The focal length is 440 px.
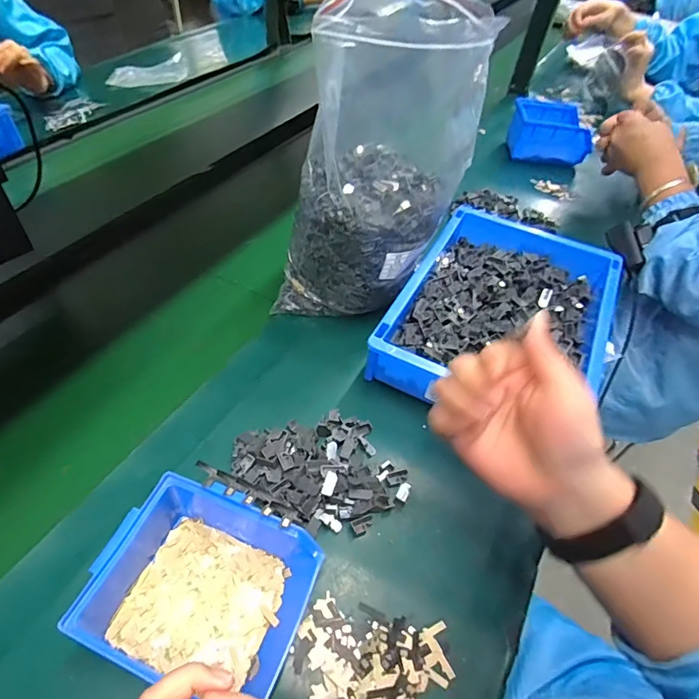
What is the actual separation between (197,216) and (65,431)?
1.416 feet

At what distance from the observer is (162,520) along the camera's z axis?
33.4cm

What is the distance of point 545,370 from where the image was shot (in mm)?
286

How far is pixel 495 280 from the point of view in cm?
56.8

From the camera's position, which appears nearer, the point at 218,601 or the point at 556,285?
the point at 218,601

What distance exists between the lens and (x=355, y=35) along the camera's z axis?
1.156 ft

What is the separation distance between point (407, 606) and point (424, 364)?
21.1cm

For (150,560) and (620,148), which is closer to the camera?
(150,560)

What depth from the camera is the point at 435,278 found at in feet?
1.89

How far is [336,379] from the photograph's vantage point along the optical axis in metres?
0.48

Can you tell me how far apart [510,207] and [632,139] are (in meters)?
0.17

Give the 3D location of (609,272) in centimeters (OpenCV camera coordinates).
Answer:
(30.8, -8.8, 58.6)

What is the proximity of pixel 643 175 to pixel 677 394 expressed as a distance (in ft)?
1.14

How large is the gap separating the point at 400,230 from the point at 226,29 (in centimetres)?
203.5

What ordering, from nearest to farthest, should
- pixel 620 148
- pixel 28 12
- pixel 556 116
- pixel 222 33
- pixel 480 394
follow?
pixel 480 394
pixel 620 148
pixel 556 116
pixel 28 12
pixel 222 33

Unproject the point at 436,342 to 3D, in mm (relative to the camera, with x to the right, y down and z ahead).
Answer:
(89, -4, 485)

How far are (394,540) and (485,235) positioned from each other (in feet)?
1.47

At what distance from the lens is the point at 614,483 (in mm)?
273

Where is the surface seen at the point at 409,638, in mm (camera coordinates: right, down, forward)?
(44, 219, 316)

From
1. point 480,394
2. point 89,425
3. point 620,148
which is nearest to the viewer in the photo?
point 480,394

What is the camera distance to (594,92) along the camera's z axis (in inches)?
51.17

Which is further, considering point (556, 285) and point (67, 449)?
point (556, 285)

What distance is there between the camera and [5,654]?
10.76 inches
